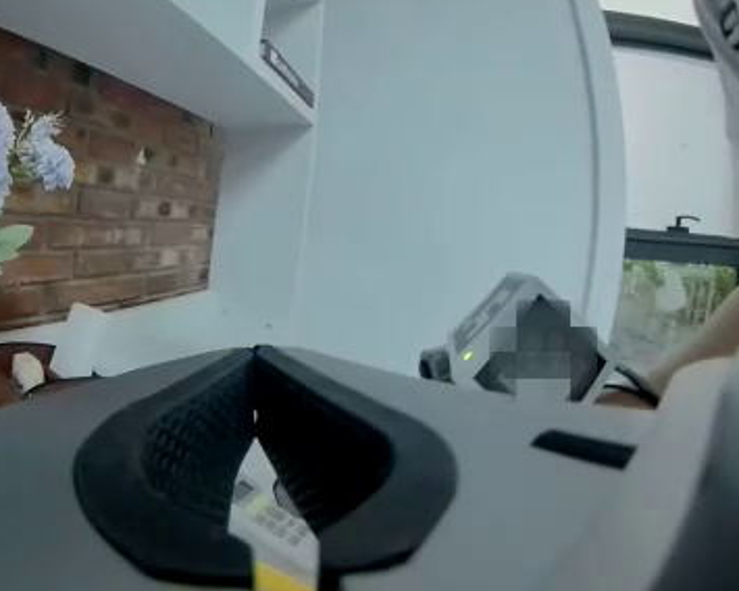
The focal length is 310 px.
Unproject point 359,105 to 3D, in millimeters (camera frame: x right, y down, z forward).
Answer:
(1, -399, 603)

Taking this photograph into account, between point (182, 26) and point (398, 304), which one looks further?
point (398, 304)

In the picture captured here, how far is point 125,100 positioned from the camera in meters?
0.384

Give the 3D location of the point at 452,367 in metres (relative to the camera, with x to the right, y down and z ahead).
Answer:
(0.045, 0.039, 0.183)

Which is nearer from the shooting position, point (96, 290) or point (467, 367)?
point (467, 367)

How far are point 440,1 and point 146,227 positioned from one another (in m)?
0.845

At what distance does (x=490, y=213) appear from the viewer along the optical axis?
2.087 feet

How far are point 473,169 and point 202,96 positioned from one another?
1.798 ft

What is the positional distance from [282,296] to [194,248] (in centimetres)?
27.7

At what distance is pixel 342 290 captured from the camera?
693 mm

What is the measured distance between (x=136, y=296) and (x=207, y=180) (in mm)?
360

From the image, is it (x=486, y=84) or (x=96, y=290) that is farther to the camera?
(x=486, y=84)

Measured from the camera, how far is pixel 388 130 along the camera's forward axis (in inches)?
24.11

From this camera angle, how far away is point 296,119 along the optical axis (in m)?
0.575

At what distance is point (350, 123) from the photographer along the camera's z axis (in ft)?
2.012

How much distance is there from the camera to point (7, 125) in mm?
99

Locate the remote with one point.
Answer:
[261,506]

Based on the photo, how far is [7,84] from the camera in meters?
0.167
